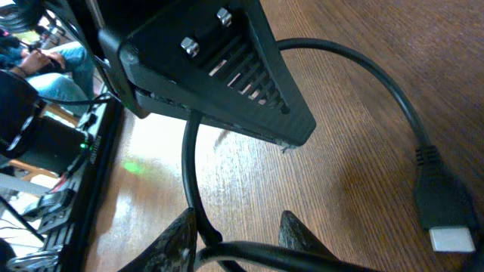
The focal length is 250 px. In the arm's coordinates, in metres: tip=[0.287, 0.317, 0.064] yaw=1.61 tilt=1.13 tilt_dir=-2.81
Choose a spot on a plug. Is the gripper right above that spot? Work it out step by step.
Plug: pixel (442, 197)
Spot straight below the gripper: (306, 255)
Error right in the picture: about 0.076 m
Error up in the picture: about 0.018 m
Picture right, in the arm's axes = (cos(yaw), sin(yaw)) = (cos(1.61), sin(1.61)) = (-0.039, 0.999)
Picture up, in the arm's axes = (-sin(yaw), cos(yaw)) = (-0.999, -0.039)
Move = error right * picture right + error up * picture up = 0.076 * (-0.039, 0.999) + 0.018 * (-0.999, -0.039) = (-0.021, 0.075) m
Target = tip + move = (0.287, 0.317) + (-0.021, 0.075) = (0.266, 0.392) m
Length of the move = sqrt((-0.021)^2 + 0.075^2) = 0.078 m
Lined up (within 0.02 m)? 0.078 >= 0.02, so no
